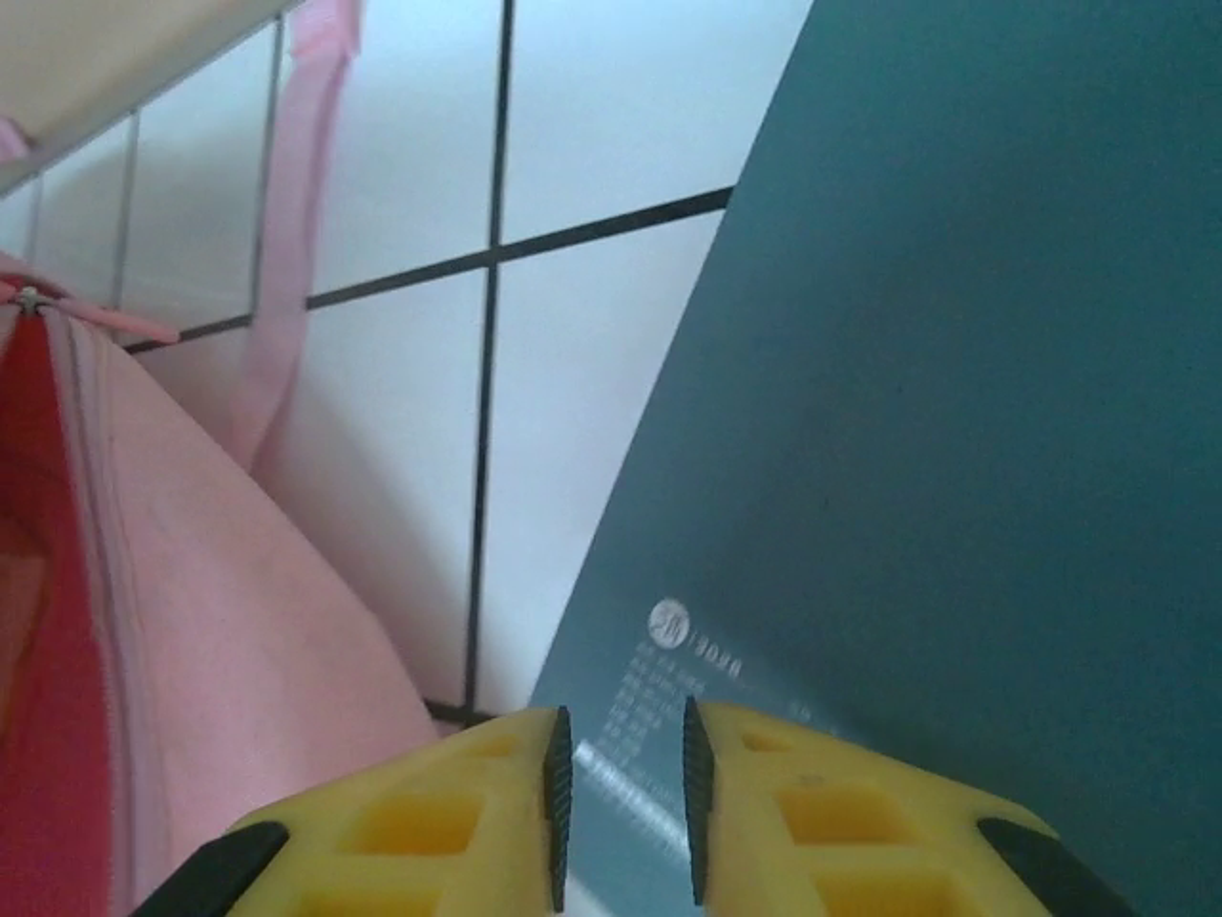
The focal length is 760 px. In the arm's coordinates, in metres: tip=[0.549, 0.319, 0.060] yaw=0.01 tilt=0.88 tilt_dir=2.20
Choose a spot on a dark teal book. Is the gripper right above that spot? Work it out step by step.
Dark teal book: at (955, 383)
Going straight down, the gripper lands at: (717, 724)
Offset right in the image ≈ 0.037 m
Offset up in the image ≈ 0.045 m
Image right, in the arm's axes = (cos(yaw), sin(yaw)) = (cos(0.01), sin(0.01)) = (1.000, 0.010)
Image up, in the arm's axes = (-sin(yaw), cos(yaw)) = (-0.010, 1.000)
Move = offset right * image right + offset up * image up = 0.037 * (1.000, 0.010) + 0.045 * (-0.010, 1.000) = (0.037, 0.045) m
Goal = tip + move = (0.549, 0.319) + (0.037, 0.045) = (0.586, 0.364) m
Distance to move = sqrt(0.037^2 + 0.045^2) = 0.058 m
Lined up (within 0.02 m)? 0.058 >= 0.02, so no
